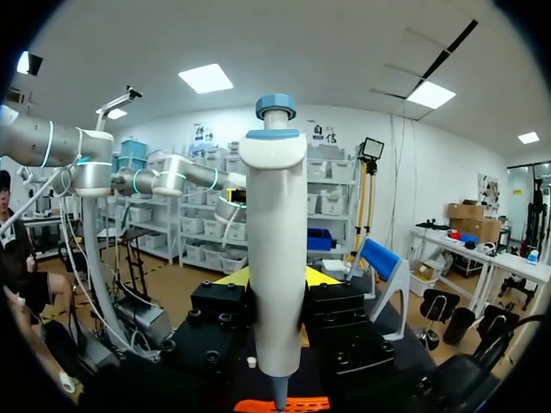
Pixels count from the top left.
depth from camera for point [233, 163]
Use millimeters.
Depth: 2287 millimeters.
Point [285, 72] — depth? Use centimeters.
Estimated at 183.6 centimeters.
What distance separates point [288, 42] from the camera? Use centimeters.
Roughly 128.8 centimeters.
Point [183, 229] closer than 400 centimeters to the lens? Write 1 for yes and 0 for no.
1
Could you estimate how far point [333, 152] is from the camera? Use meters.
Approximately 2.588 meters.
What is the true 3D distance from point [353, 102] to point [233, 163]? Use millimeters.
Straight line: 1992 millimeters.
